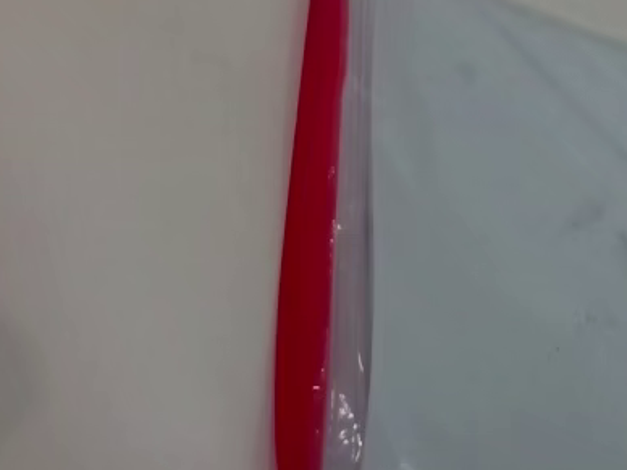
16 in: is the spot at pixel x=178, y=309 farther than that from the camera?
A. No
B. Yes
A
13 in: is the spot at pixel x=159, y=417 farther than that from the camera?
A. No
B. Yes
A
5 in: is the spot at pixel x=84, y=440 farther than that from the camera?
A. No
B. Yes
B
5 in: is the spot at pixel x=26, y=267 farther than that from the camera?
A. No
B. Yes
B
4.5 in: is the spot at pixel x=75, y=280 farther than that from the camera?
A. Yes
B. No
A
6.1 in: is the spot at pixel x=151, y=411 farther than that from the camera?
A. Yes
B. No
A
